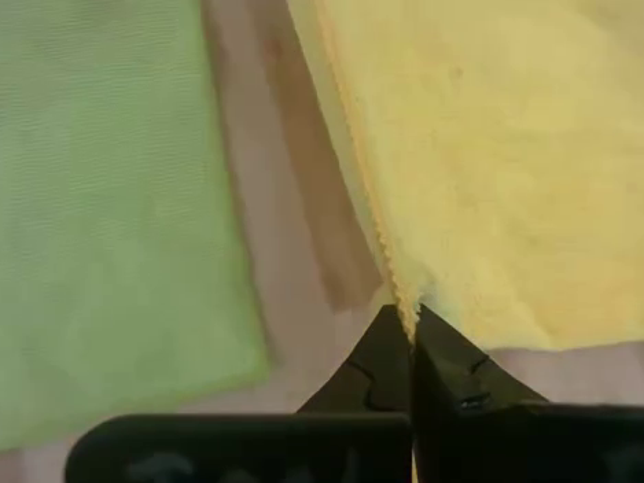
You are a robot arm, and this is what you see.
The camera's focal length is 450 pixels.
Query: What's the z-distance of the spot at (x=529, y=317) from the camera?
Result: 214 millimeters
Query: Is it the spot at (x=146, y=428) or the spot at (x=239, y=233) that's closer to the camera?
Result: the spot at (x=146, y=428)
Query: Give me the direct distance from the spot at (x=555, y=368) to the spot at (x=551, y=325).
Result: 22 millimeters
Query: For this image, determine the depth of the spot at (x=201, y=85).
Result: 217 millimeters
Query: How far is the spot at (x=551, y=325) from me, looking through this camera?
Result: 215 millimeters
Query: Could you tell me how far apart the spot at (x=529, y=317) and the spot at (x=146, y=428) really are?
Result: 214 millimeters
